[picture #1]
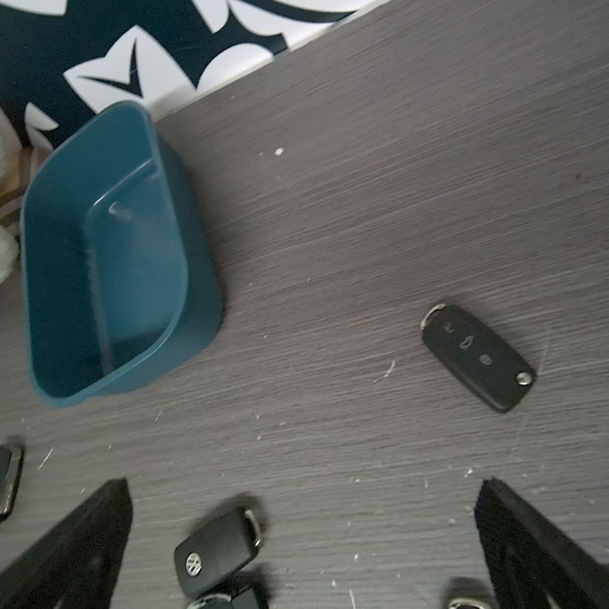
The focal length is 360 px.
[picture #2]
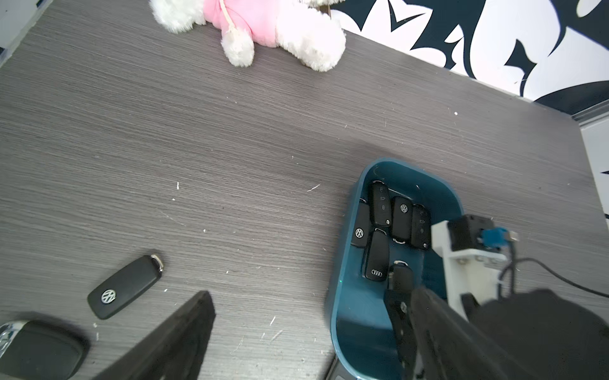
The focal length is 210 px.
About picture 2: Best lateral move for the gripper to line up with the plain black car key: left.
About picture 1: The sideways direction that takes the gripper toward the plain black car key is left.
